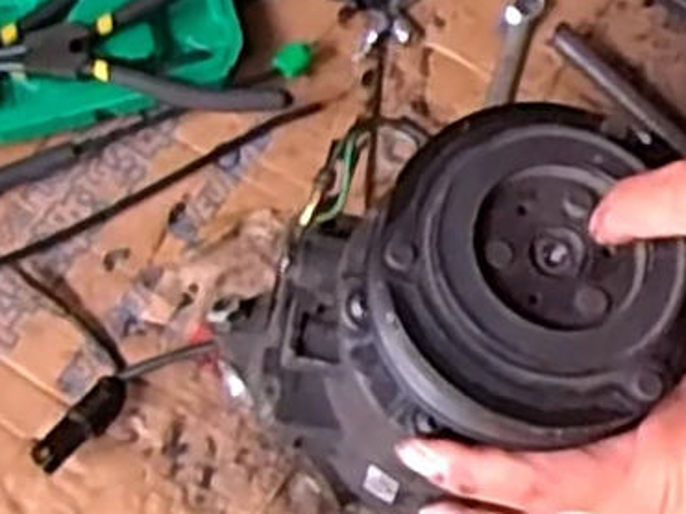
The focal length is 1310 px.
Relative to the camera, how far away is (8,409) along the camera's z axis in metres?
0.62

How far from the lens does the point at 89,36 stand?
0.65 metres

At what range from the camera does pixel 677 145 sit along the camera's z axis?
63.7cm

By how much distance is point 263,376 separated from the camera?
0.52 metres

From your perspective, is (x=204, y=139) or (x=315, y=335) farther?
(x=204, y=139)

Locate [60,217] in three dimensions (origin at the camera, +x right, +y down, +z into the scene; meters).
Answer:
(-0.140, -0.020, 0.647)

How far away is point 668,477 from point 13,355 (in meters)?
0.33

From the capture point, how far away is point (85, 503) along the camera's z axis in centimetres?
60.0

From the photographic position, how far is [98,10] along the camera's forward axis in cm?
66.8

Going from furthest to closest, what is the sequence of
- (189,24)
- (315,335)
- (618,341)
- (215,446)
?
1. (189,24)
2. (215,446)
3. (315,335)
4. (618,341)

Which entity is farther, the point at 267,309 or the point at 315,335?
the point at 267,309

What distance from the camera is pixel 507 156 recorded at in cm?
41.7

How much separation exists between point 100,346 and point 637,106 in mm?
286

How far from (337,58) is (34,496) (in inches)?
10.43

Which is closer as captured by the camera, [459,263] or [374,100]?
[459,263]

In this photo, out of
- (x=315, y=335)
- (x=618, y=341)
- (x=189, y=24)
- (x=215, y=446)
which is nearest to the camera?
(x=618, y=341)

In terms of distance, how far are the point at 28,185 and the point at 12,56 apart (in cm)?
6.6

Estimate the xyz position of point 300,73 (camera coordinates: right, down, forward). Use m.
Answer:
(-0.022, -0.094, 0.663)

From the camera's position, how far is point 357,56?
0.67 m

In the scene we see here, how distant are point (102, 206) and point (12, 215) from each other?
0.04 metres

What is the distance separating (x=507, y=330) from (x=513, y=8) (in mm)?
311

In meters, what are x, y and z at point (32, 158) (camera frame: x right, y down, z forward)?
(-0.154, -0.049, 0.646)

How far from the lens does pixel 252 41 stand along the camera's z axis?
68.4cm
